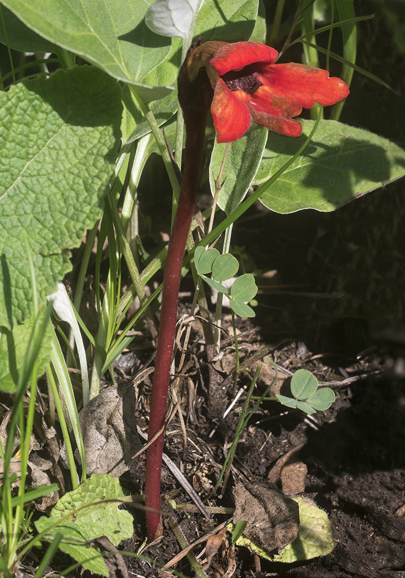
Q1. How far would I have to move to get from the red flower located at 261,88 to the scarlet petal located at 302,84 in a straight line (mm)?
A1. 16mm

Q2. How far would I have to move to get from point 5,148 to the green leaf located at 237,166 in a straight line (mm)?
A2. 103mm

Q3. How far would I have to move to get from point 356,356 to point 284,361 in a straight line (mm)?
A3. 40mm

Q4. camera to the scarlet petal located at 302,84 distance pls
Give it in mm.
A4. 236mm

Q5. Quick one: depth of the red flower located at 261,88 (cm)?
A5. 24.1cm

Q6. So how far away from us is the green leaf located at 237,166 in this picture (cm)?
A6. 29.2cm

